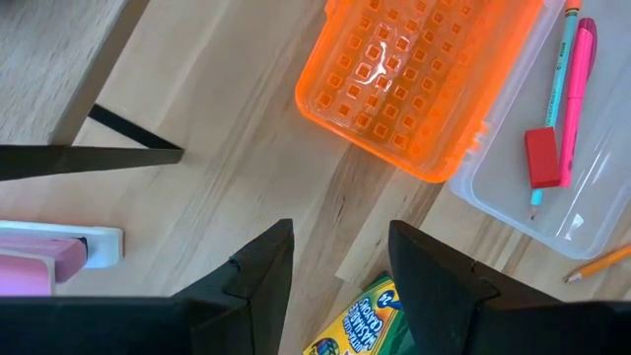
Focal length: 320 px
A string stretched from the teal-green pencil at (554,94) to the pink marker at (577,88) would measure 0.016 m.
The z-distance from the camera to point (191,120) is 0.248 m.
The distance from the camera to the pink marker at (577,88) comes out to 0.264 m.
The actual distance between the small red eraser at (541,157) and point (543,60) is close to 0.086 m.
